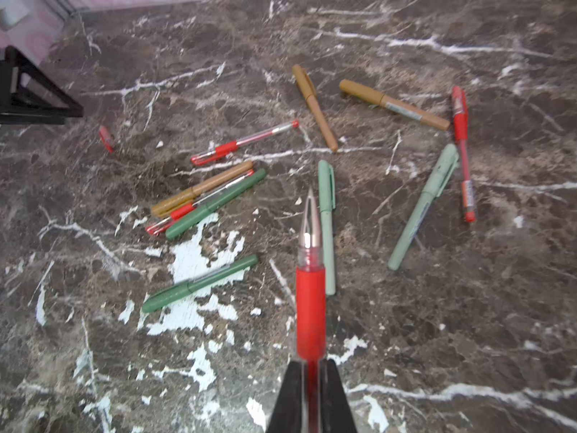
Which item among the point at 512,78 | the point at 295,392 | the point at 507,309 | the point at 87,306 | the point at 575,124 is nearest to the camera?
the point at 295,392

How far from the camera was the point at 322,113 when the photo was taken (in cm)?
30.9

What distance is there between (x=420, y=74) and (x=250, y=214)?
0.870 feet

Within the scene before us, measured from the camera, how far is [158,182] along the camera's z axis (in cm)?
34.8

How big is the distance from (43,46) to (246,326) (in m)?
0.77

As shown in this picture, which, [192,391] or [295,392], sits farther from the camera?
[192,391]

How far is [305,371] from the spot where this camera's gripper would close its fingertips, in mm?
10

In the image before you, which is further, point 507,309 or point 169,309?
point 169,309

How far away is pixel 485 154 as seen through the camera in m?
0.24

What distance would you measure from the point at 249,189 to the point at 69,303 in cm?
25.9

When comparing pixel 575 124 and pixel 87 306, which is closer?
pixel 575 124

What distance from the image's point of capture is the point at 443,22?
30.4 centimetres

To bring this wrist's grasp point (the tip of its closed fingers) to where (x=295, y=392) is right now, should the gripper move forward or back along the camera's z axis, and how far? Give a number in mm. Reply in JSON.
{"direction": "back", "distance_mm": 20}

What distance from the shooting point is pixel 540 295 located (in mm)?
191

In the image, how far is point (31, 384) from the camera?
30.2 cm

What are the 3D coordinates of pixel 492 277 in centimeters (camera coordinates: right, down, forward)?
(18.5, 5.1, 20.5)

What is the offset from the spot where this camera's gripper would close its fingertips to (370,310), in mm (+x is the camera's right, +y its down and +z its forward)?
(71, 33, 131)

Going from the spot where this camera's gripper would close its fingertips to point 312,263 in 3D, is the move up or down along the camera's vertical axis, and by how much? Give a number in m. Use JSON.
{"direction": "up", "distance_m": 0.036}

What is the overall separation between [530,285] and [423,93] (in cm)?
21.8

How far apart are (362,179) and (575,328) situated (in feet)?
0.70

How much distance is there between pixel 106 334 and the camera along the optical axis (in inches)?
11.65

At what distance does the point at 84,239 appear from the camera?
0.35 meters

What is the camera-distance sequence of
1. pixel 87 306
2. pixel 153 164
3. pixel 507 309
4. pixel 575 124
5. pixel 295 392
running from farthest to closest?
1. pixel 153 164
2. pixel 87 306
3. pixel 575 124
4. pixel 507 309
5. pixel 295 392

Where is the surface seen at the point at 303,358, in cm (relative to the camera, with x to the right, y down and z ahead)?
(0.6, 4.8, 8.7)

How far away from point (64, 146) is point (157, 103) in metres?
0.17

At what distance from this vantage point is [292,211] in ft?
0.92

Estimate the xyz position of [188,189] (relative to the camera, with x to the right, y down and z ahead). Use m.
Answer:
(-0.123, -0.032, 0.315)
